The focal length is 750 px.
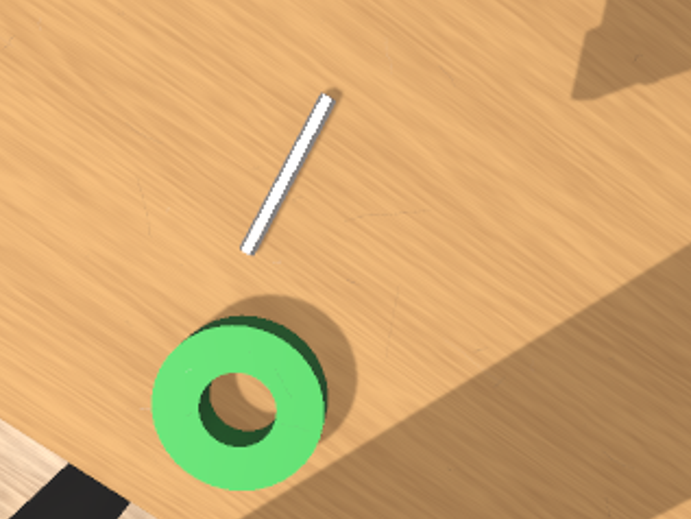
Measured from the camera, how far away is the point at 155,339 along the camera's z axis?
0.319m

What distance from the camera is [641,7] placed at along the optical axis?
0.288 m

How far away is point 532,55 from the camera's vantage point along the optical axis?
0.962 ft

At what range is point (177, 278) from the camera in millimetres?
314

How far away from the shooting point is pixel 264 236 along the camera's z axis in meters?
0.310

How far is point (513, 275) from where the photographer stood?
0.305m

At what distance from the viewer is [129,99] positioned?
0.306m

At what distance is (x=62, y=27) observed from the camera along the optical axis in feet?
0.997

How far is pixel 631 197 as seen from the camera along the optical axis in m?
0.298
